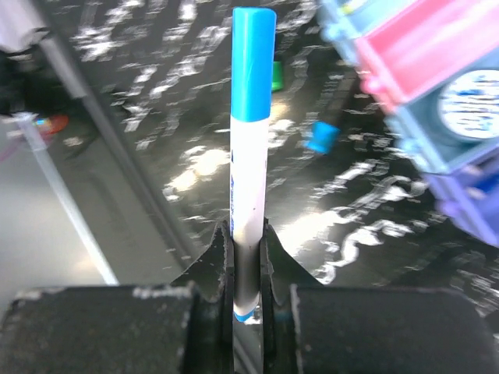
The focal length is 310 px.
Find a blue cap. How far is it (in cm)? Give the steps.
Position in the image: (253, 23)
Opposite edges: (231, 64), (272, 65)
Apparent size = √((272 − 231)² + (65 − 64)²) = 41 px
True size ≈ 1.1 cm
Distance from the camera = focal length × true size ÷ apparent size = 310 × 1.1 ÷ 41 = 8.3 cm
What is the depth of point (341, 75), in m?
0.367
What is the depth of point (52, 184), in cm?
51.0
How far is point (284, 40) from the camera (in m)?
0.386
